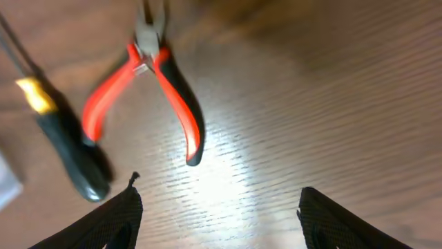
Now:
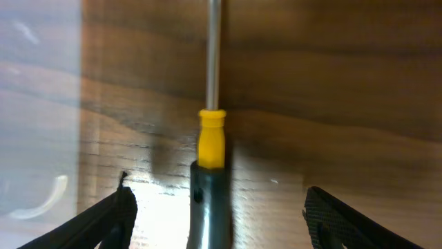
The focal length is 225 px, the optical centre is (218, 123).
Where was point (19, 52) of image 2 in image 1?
out of view
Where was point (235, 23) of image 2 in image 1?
[10, 22]
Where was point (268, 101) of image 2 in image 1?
[60, 62]
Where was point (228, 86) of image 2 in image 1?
[35, 63]
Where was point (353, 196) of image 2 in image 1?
[147, 98]
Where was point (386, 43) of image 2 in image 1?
out of view
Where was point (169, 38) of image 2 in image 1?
out of view
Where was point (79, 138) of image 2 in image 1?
out of view
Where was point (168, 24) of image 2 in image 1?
out of view
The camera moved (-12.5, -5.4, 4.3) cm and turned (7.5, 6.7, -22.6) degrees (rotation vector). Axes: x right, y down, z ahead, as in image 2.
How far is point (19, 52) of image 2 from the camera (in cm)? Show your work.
In image 1: out of view, so can't triangulate
Depth ≈ 10.4 cm
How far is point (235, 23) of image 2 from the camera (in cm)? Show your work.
In image 1: (10, 22)
Lens distortion: small
Corrected for the turn = (10, 22) rotated by (-7.5, -6.7, 22.6) degrees = (28, -32)
Disparity in x = 28 - 235 = -207 px
Pixels from centre = 28 - 218 = -190 px
Depth = (focal length · move right - pixels from centre · move ahead) / disparity = (225 · (-12.5) - (-190) · 4.3) / (-207) = (-2812.5 - (-817)) / (-207) = -1995.5 / (-207) = 9.6 cm
